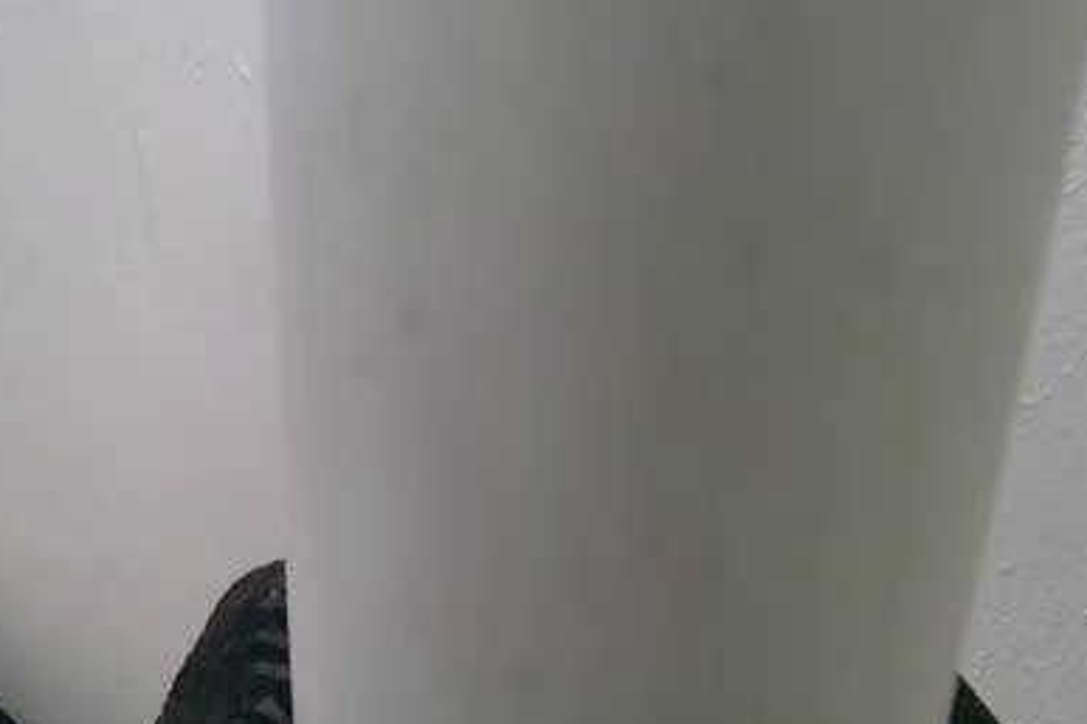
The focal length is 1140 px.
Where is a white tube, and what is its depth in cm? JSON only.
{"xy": [671, 156], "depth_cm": 4.8}
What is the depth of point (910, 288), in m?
0.052
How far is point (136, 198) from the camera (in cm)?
36.4
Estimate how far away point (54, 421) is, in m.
0.455
